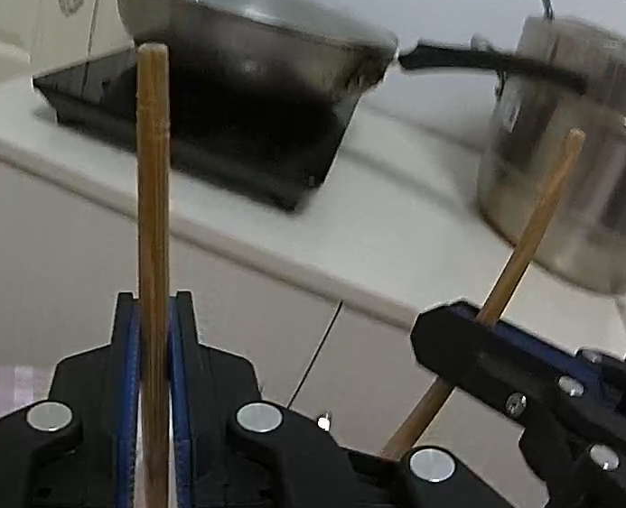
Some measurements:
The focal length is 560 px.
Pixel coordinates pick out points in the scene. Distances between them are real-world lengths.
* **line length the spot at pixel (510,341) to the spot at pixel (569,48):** 460 mm
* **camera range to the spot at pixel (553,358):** 133 mm
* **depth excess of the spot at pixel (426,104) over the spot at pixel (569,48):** 353 mm
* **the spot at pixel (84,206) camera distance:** 431 mm
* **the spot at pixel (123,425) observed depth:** 79 mm
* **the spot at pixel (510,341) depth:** 136 mm
